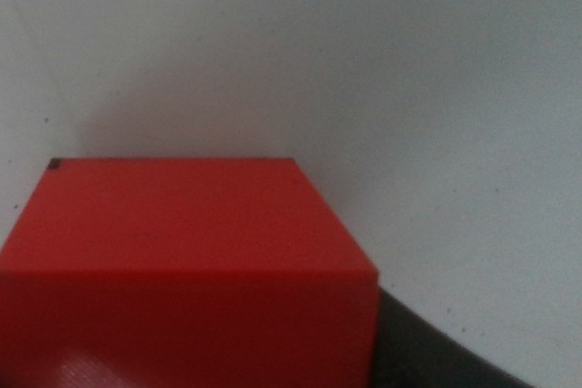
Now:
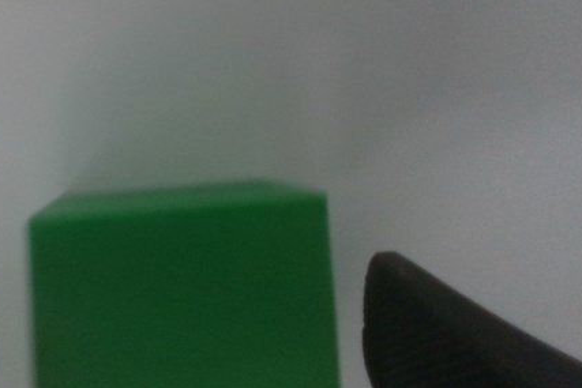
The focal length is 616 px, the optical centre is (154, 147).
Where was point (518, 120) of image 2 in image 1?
out of view
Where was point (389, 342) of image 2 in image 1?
on the gripper
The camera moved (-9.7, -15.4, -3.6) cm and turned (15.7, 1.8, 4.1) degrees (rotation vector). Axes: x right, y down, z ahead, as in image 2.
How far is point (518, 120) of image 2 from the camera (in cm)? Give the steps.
Match in image 1: out of view, so can't triangulate
Estimated depth ~ 17.1 cm
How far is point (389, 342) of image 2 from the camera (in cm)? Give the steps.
Match in image 1: it moves with the camera, so can't triangulate
Estimated depth ~ 10.8 cm
